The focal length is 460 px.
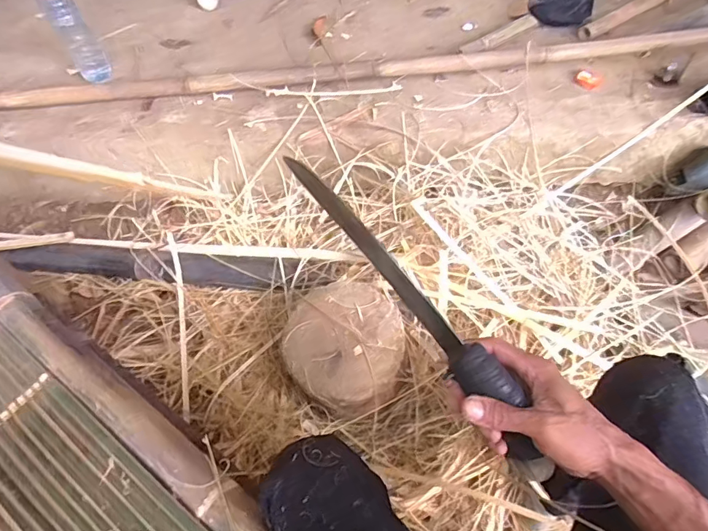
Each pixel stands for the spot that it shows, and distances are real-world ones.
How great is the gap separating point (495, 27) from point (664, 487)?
4.565ft

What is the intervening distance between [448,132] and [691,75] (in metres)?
0.61

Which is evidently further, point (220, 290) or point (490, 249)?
point (220, 290)

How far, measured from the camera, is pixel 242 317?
44.49 inches

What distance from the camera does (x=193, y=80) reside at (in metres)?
1.25

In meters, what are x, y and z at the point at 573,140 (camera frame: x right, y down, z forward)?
(0.541, -0.307, 1.139)

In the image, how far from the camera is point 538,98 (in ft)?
3.91

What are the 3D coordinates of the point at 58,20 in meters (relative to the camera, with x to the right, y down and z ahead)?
(-0.789, -0.653, 1.245)

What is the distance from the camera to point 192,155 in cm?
122.5

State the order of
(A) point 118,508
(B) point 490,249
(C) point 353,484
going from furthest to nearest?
1. (B) point 490,249
2. (A) point 118,508
3. (C) point 353,484

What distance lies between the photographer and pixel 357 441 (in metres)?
0.95

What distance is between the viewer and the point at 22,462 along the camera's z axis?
643 mm

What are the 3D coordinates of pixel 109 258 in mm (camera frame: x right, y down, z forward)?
(-620, -17, 1182)

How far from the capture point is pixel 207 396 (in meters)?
1.03

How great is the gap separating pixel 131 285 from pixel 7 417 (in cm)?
51.8

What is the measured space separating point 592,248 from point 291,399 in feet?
2.59

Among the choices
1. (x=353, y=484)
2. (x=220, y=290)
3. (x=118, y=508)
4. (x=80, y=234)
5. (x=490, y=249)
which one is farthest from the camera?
(x=80, y=234)

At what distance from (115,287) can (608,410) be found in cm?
110.8

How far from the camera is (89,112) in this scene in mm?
1303

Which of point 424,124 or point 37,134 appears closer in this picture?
point 424,124

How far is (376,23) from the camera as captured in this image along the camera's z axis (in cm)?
145.0

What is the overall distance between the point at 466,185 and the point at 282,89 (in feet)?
1.90
